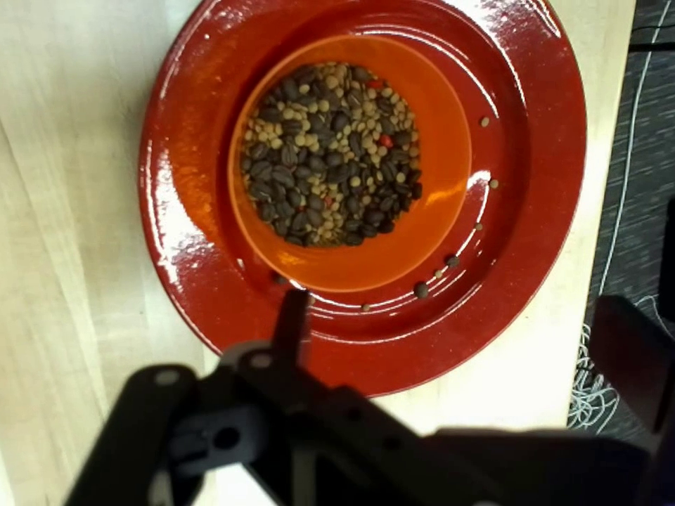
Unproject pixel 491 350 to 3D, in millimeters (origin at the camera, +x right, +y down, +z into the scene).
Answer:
(111, 70, 368)

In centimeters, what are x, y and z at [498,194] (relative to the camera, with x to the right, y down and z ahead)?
(9.7, -3.5, 30.7)

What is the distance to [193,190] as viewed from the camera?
0.766 ft

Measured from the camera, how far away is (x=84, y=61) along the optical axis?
0.234 meters

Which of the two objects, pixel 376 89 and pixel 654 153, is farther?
pixel 654 153

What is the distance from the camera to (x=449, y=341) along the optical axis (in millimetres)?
314

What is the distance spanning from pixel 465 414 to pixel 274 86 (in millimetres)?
268

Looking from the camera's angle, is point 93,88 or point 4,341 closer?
point 93,88

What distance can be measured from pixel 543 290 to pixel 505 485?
1.042 ft

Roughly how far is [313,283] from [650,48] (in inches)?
27.30

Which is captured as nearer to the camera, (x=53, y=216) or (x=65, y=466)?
(x=53, y=216)

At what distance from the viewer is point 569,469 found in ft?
0.277

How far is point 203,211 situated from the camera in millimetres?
237

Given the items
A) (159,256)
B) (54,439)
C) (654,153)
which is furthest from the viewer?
(654,153)

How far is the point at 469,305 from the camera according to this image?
1.023ft

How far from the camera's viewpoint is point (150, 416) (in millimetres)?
95

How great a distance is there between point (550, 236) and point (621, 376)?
7.31 inches

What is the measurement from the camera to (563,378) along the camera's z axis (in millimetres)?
400

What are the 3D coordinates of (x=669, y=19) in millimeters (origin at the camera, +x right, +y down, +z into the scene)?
(1003, -706, 1517)

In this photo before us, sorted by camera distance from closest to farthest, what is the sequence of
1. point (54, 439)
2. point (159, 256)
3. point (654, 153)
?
point (159, 256), point (54, 439), point (654, 153)

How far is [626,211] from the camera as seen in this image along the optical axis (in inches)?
67.64

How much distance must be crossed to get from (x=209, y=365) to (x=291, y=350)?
0.182 meters

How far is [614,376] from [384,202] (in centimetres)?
15.3
